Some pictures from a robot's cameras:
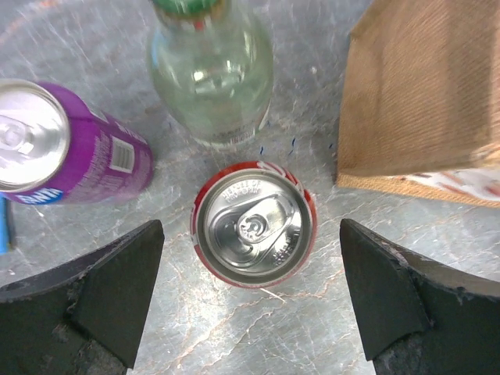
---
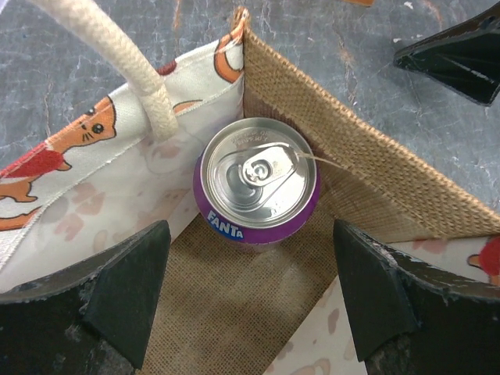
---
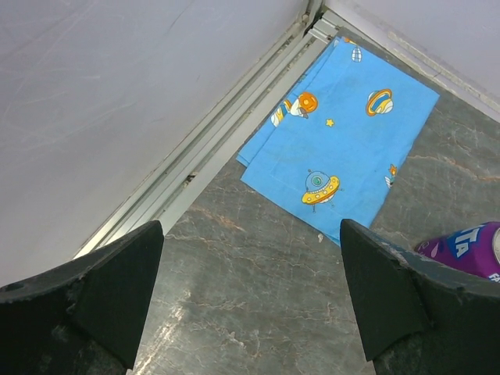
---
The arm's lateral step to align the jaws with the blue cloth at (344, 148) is 4.8in right.
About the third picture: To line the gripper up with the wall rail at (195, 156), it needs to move 2.8in left.
